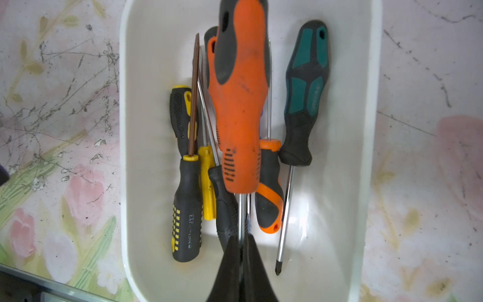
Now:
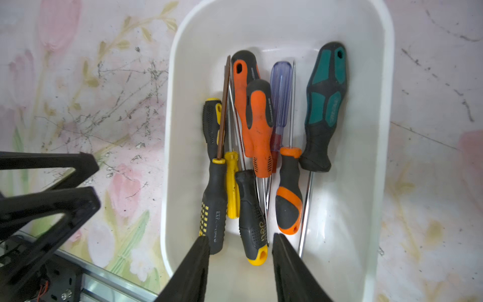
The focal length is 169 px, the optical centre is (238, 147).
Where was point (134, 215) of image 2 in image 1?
[98, 222]
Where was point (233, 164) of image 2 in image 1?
[208, 161]
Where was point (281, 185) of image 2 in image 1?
[260, 181]
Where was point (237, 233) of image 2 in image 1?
[215, 235]
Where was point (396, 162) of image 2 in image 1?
[377, 151]
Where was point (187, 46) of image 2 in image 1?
[142, 20]
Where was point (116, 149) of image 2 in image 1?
[71, 147]
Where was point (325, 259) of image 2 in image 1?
[307, 256]
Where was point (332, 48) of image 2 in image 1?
[314, 26]
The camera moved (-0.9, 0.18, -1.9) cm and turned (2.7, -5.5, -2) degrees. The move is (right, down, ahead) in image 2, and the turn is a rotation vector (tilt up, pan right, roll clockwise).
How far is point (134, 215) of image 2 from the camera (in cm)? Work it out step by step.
Same point in image 1: (98, 222)
Lens distortion: small, but non-square pixels can throw off triangulation
Estimated depth ≈ 24.9 cm
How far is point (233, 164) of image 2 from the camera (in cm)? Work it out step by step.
Same point in image 1: (208, 161)
Lens distortion: small
Without the rotation = (208, 161) rotated by (-2.7, 5.5, 2) degrees = (224, 168)
Shift in x = 224 - 233 = -9 px, too small to triangulate
Estimated depth ≈ 18.8 cm
